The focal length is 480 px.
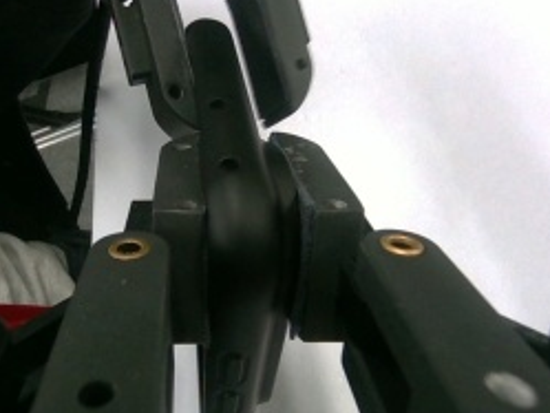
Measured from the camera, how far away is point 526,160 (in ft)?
0.85

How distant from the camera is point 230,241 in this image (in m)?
0.08

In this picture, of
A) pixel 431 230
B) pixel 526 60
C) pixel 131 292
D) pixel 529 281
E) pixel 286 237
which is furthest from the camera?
pixel 526 60

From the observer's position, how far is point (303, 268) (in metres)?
0.08

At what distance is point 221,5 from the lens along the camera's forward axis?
39.1cm

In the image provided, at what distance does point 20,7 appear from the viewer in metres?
0.25

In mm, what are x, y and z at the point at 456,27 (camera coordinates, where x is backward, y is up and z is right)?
(-318, 113, 113)

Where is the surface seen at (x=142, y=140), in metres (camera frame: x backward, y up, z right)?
(-0.336, 0.048, -0.096)

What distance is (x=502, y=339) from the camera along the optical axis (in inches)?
2.32

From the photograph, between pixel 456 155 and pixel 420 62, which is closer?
pixel 456 155

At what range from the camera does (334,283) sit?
8.2 cm

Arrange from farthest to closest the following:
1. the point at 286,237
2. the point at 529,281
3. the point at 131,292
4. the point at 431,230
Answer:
the point at 431,230 → the point at 529,281 → the point at 286,237 → the point at 131,292

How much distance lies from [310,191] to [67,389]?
0.164ft

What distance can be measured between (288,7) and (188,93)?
0.03m

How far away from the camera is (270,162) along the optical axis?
9.3cm

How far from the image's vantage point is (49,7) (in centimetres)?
25.7

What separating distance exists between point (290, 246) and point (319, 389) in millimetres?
159

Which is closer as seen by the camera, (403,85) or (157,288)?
(157,288)

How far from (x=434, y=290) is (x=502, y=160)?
0.716 feet

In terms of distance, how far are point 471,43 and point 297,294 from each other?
27.6cm

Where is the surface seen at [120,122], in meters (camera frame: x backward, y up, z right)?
(-0.353, 0.064, -0.118)

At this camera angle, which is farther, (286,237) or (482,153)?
(482,153)

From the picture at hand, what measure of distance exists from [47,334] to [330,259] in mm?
45
